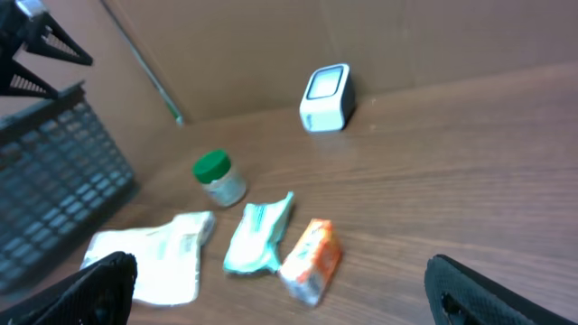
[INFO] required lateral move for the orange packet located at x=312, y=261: right
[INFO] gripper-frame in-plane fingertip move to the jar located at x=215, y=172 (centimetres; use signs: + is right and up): -11.7, -14.2
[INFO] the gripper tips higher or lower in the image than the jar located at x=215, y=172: lower
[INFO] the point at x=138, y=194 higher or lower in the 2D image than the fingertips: higher
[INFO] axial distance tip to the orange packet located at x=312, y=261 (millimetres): 154
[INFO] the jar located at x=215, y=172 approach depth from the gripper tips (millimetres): 350
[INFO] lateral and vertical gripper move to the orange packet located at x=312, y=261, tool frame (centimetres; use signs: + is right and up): 2.5, -14.2
